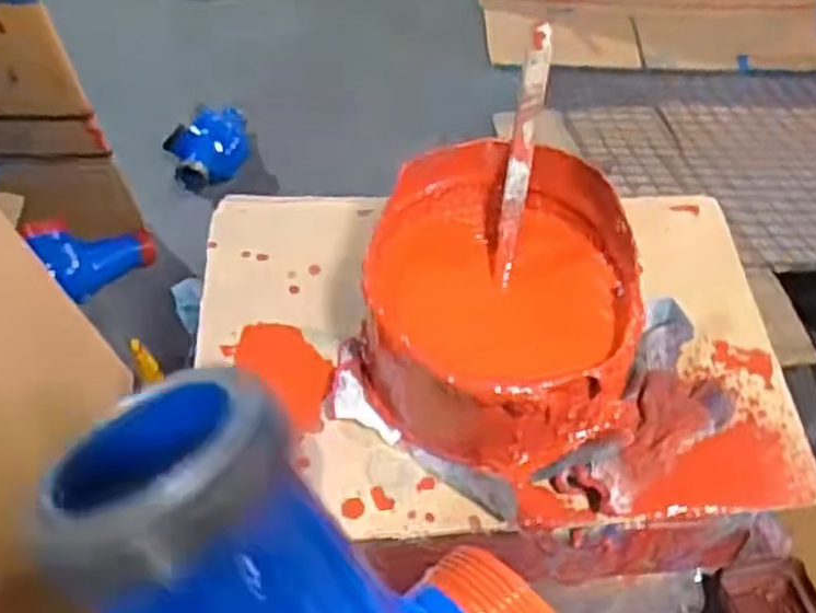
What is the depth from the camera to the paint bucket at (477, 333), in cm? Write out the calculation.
Opposite edges: (494, 138), (494, 470)
Actual size parallel to the image plane ≈ 20.1 cm
Size in pixels = 470 - 138 = 332 px
Focal length ≈ 840 px
Distance from the camera = focal length × actual size / size in pixels = 840 × 20.1 / 332 = 50.9 cm
